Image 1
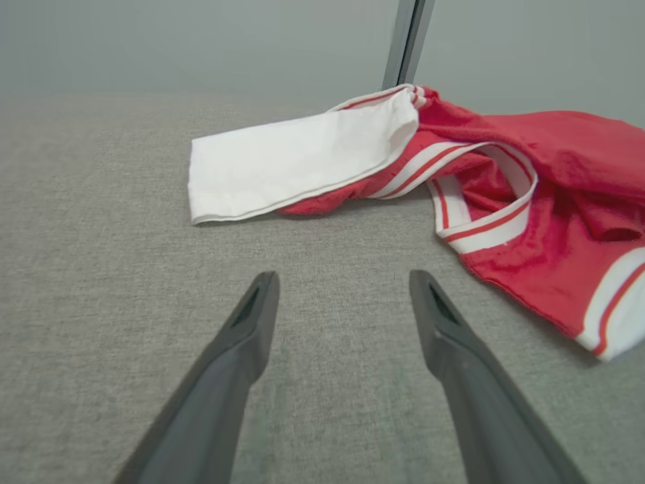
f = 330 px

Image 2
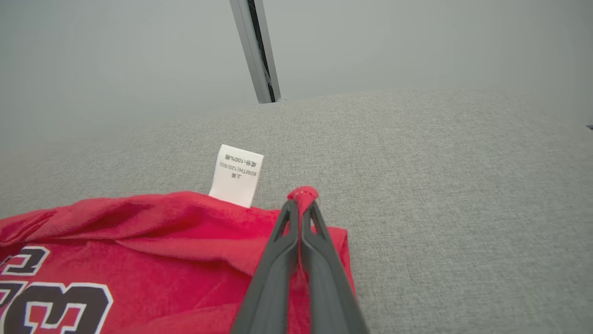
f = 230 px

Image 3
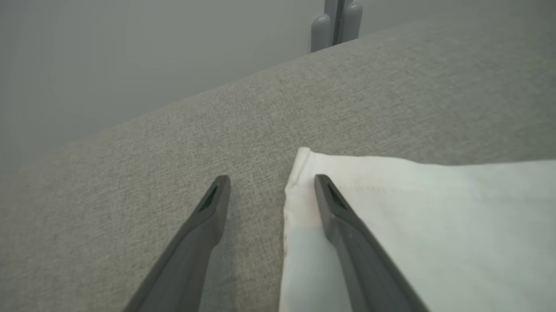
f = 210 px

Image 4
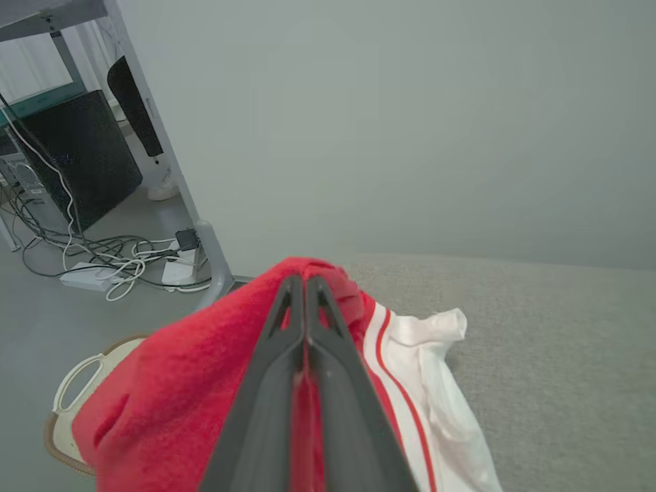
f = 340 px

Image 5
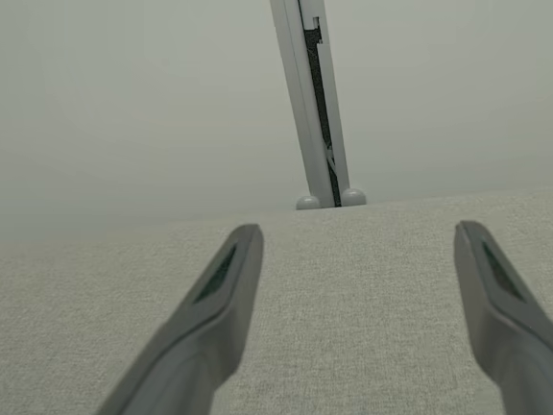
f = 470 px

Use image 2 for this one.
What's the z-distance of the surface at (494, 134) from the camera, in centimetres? about 22.1 cm
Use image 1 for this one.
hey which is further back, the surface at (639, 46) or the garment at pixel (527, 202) the surface at (639, 46)
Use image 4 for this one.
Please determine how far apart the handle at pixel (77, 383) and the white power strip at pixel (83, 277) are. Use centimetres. about 50.6 cm
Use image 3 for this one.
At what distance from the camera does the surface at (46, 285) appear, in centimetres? about 9.2 cm
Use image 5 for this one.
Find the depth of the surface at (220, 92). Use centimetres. about 69.4 cm
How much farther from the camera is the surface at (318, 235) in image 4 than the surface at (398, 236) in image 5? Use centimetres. 31.2 cm
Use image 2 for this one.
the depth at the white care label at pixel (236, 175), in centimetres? about 13.1 cm
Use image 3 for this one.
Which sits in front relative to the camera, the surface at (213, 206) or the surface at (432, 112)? the surface at (213, 206)
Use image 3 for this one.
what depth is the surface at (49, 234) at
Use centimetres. about 10.7 cm
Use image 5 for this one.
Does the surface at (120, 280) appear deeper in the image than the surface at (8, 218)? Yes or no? no
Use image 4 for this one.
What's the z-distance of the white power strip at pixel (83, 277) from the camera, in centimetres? about 92.3 cm
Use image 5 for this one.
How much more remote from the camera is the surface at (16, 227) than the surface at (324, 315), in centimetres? about 55.3 cm
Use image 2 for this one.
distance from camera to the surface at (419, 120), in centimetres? about 25.3 cm
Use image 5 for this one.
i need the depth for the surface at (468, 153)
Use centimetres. about 68.1 cm
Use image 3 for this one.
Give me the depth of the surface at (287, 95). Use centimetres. about 13.9 cm
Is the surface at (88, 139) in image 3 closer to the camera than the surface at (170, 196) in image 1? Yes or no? yes
